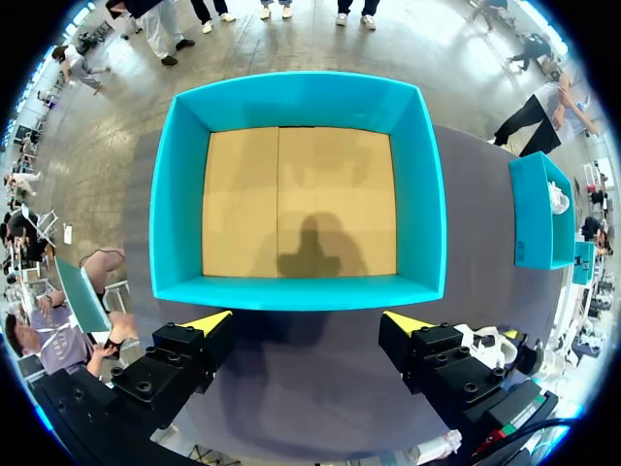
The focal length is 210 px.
The point at (432,340) is at a depth of 6.2 cm.
A straight line from the point at (167,232) to the point at (315,289) would be 22.4 cm long.
The distance from the point at (366,282) to the point at (277,97) is 31.7 cm.
In camera coordinates, the point at (288,211) has a depth of 34.3 cm.
Looking through the camera, the point at (277,97) is about 25.8 cm away.
In the comparison between the point at (321,341) and the point at (167,232), the closer to the camera is the point at (167,232).
